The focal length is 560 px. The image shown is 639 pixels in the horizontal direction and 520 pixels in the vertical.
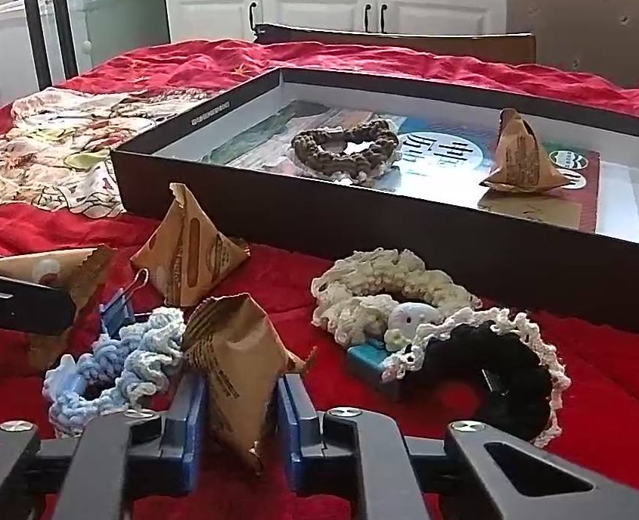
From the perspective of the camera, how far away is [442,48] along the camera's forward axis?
0.824 meters

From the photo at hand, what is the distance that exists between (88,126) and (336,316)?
0.376 m

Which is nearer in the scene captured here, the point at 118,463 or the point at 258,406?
the point at 118,463

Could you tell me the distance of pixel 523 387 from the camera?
15.9 centimetres

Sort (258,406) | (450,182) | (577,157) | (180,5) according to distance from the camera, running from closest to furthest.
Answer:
1. (258,406)
2. (450,182)
3. (577,157)
4. (180,5)

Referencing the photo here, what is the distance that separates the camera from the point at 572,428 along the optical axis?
18.1 centimetres

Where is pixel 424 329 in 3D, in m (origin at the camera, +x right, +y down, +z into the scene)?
(0.033, 0.021, 0.173)

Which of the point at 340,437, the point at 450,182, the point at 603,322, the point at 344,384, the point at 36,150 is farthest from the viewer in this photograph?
the point at 36,150

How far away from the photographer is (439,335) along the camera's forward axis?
174 millimetres

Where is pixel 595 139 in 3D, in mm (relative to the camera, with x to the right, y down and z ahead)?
(209, -87, 380)

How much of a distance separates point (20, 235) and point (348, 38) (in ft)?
2.276

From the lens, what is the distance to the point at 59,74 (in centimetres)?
183.5

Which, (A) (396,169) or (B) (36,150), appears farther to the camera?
(B) (36,150)

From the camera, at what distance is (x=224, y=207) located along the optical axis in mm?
293

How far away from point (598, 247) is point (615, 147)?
205mm

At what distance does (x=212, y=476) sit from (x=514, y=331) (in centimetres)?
10.3

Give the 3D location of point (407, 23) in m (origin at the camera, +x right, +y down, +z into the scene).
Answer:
(0.308, -0.778, 1.744)

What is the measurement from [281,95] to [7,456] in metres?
0.437

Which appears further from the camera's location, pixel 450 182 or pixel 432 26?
pixel 432 26

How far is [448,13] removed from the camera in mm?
1676

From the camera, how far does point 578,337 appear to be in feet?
0.734

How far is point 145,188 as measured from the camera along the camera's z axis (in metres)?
0.314
